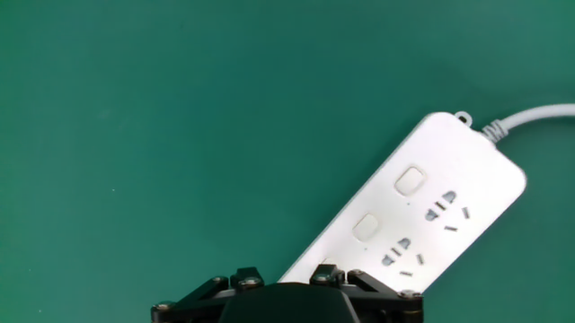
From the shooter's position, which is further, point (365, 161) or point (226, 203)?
point (226, 203)

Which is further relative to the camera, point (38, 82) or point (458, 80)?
point (38, 82)

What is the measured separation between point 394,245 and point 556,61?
0.536ft

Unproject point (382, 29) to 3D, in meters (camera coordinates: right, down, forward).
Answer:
(0.065, -0.099, 0.290)

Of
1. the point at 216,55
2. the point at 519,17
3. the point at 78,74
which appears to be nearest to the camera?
the point at 519,17

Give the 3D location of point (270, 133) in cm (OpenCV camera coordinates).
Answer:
(-1.6, -2.7, 31.5)

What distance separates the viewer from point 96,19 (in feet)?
1.105

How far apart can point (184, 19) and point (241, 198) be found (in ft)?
0.488

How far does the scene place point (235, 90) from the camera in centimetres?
31.8

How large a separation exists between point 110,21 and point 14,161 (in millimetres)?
157

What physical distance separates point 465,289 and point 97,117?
1.060 feet

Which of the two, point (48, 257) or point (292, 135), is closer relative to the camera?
point (292, 135)

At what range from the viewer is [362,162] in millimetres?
302

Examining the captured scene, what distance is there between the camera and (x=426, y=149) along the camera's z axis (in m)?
0.259

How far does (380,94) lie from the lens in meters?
0.295

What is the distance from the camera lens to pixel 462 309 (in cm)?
29.8

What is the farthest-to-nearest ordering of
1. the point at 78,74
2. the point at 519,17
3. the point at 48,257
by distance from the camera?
the point at 48,257, the point at 78,74, the point at 519,17

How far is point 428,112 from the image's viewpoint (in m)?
0.289

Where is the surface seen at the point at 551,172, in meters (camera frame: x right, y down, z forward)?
(0.177, 0.004, 0.277)

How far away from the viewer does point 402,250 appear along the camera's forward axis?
0.258 meters

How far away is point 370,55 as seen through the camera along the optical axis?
0.294 metres

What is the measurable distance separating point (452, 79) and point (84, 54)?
0.293 metres

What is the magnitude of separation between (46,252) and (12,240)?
39mm
